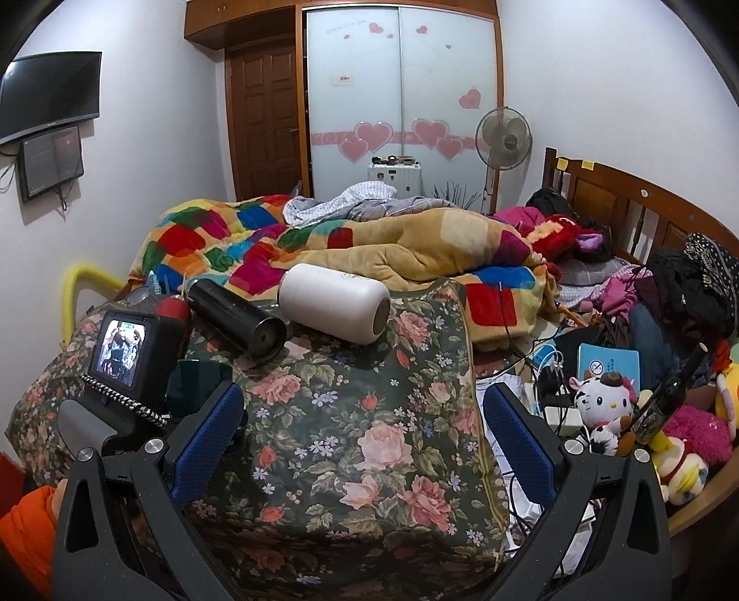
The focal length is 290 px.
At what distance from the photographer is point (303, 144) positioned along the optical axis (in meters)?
1.885

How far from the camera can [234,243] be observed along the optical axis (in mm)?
934

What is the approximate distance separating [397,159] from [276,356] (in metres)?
1.810

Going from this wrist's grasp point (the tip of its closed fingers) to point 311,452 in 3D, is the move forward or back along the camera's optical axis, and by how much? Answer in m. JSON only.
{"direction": "forward", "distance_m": 0.124}

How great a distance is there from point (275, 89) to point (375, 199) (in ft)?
7.379

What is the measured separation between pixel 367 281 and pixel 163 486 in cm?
31.1

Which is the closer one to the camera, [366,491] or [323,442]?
[366,491]

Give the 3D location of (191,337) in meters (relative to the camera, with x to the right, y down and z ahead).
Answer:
(-0.265, 0.050, 0.394)

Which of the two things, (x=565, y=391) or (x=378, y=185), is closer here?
(x=565, y=391)

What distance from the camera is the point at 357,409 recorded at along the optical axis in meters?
0.295

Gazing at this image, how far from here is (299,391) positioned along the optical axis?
0.317 meters

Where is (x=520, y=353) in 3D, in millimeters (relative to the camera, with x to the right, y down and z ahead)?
(377, 112, 590)

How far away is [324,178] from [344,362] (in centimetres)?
203.8

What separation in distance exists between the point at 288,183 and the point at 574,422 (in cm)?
288.1

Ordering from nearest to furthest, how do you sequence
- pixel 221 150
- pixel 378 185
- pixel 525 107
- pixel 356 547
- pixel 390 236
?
pixel 356 547 < pixel 390 236 < pixel 378 185 < pixel 525 107 < pixel 221 150

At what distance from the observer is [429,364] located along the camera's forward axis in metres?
0.396

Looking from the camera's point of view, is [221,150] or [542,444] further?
[221,150]

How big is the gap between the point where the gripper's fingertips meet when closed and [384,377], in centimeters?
20.9

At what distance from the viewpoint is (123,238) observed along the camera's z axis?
125.6cm

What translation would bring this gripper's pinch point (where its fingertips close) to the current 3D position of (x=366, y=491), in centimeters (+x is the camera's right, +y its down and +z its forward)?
(0.4, 13.1, 9.0)

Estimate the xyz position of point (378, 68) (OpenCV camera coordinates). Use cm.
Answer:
(13.2, -173.8, 156.2)

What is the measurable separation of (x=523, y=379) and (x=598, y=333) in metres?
0.273

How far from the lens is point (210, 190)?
231.1 cm

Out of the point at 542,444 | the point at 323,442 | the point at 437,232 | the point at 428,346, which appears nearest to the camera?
the point at 542,444

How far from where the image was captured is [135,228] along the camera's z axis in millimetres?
1358

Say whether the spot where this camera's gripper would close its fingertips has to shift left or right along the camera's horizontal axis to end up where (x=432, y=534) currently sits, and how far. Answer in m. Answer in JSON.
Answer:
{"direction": "right", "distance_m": 0.063}

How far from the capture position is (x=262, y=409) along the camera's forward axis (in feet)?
0.968
